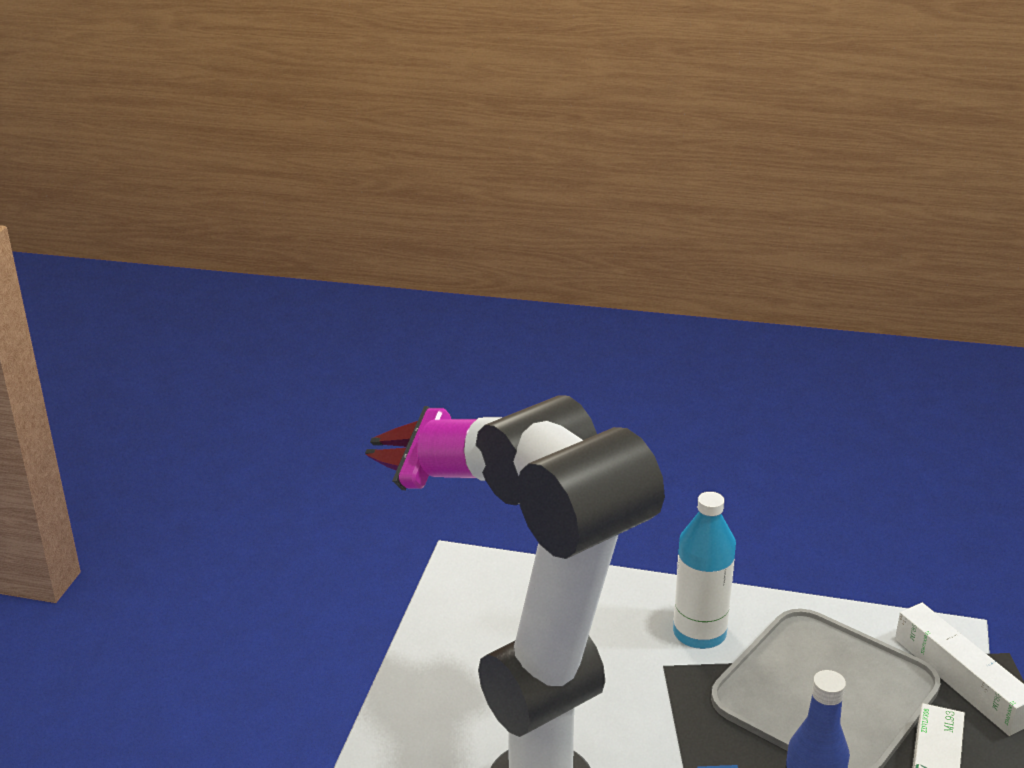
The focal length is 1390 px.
Prompt: I need to know: is the spot at pixel <581, 670> over 0.9 m from the camera?
Response: yes

Prompt: distance camera the tray at <789, 668>
Use meters. Reply in plain English.
Response: Looks like 1.68 m.

Prompt: Can you see whether the spot at pixel <939, 601> or the box at <963, 667> is farther from the camera? Reply in plain English.
Response: Looks like the spot at pixel <939, 601>.

Prompt: What's the distance from my viewpoint to the spot at pixel <537, 697> (meters)? Reply in plain English.
Response: The spot at pixel <537, 697> sits about 1.36 m away.

Prompt: Camera distance of the bottle at <704, 576> (meters)? Reply in plain English.
Response: Looks like 1.65 m.

